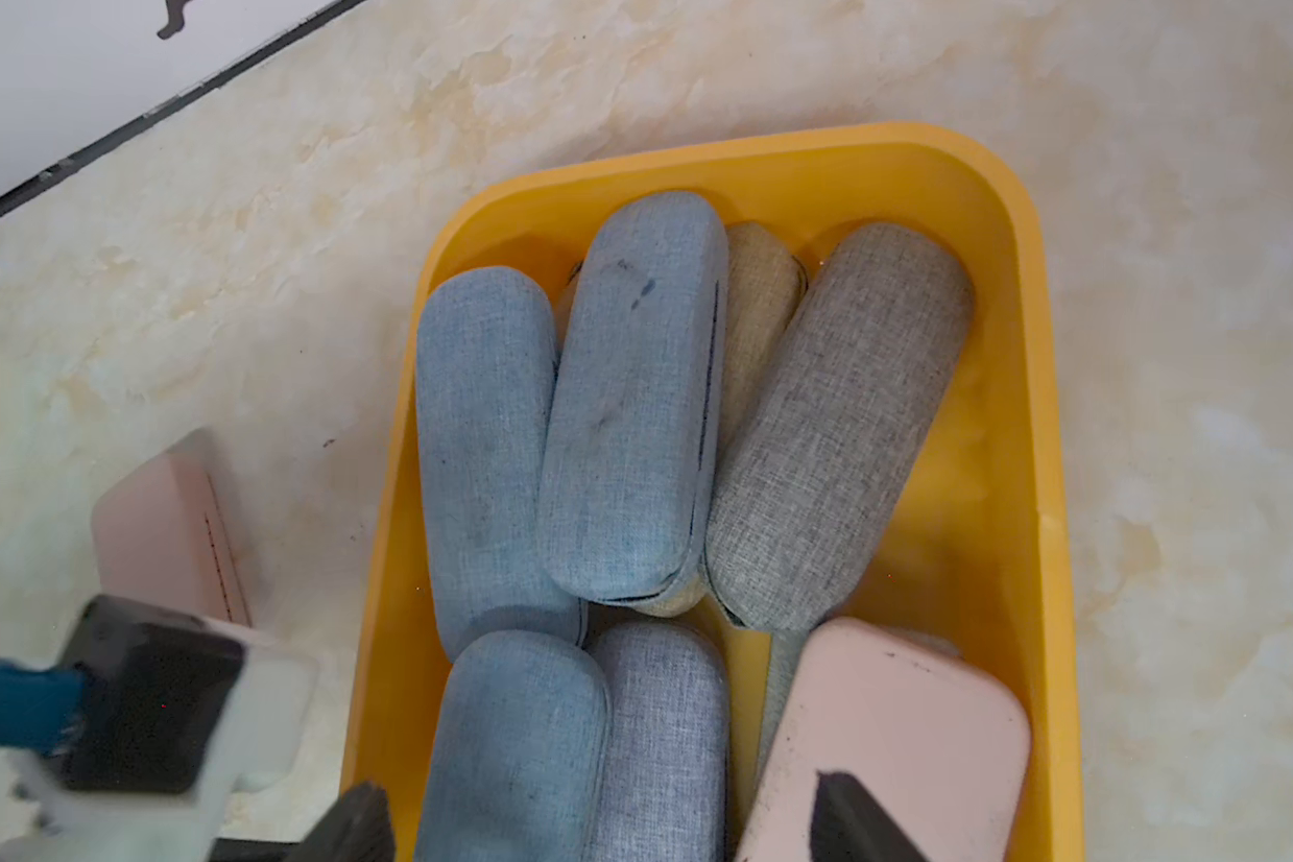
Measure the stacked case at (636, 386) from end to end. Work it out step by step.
Physical span ≈ 15.9 cm
Edges: (614, 604), (656, 194)
Span in the image = √((656 - 614)² + (604 - 194)²) = 412 px
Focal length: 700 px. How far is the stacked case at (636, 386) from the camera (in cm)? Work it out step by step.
Depth = focal length · physical span / span in the image = 700 · 15.9 / 412 = 27.0 cm
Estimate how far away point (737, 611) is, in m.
0.24
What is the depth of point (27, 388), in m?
0.55
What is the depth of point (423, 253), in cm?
43.2
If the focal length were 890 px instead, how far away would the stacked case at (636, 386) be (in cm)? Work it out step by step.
Depth = focal length · physical span / span in the image = 890 · 15.9 / 412 = 34.3 cm
